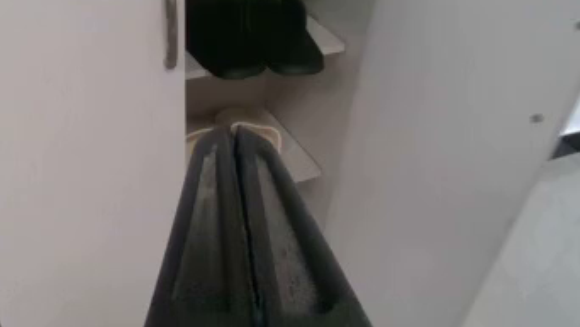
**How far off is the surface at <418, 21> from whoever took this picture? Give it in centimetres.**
59.9 cm, roughly.

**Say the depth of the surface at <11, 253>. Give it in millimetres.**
546 mm, roughly.

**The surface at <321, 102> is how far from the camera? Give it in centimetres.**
That's 76.5 cm.

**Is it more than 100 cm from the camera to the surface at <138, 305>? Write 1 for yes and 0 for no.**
0

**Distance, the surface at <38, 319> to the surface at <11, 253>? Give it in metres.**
About 0.119 m apart.

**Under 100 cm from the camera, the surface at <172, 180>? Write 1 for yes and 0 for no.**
1

